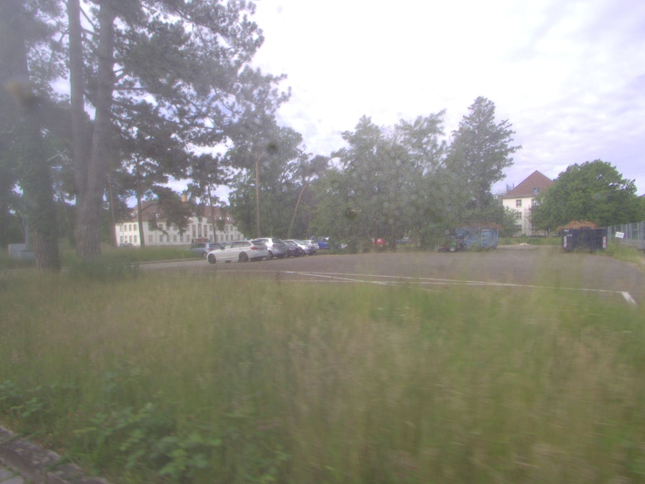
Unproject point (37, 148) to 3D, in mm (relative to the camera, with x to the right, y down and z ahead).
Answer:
(-9695, -3049, 13533)

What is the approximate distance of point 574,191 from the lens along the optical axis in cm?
6874

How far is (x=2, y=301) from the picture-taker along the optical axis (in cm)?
798

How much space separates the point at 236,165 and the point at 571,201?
219 ft

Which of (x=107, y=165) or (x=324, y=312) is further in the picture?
(x=107, y=165)

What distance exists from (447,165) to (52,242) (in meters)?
26.3

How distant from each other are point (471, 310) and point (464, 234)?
26547mm

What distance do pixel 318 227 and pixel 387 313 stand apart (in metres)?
29.3

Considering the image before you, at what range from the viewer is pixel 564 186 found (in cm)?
6738

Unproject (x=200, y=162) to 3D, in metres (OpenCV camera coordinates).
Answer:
(-5.42, -3.38, 17.68)

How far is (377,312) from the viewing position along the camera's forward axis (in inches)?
201

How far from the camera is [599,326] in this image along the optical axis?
3.95 metres

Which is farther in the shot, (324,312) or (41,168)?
(41,168)

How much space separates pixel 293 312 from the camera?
589 cm

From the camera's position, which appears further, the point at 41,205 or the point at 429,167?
the point at 429,167

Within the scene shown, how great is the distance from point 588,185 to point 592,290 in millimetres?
75452

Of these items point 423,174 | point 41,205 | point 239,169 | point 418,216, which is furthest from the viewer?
point 423,174

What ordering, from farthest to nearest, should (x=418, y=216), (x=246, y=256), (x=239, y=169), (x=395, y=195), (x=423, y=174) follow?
(x=395, y=195) → (x=423, y=174) → (x=418, y=216) → (x=246, y=256) → (x=239, y=169)

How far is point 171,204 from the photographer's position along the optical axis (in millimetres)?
40417

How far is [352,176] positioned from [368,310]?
85.1 ft

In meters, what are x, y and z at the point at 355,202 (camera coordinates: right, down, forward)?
(2.47, -2.90, 30.11)

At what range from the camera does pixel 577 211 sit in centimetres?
6404

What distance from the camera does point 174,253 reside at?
35824 mm
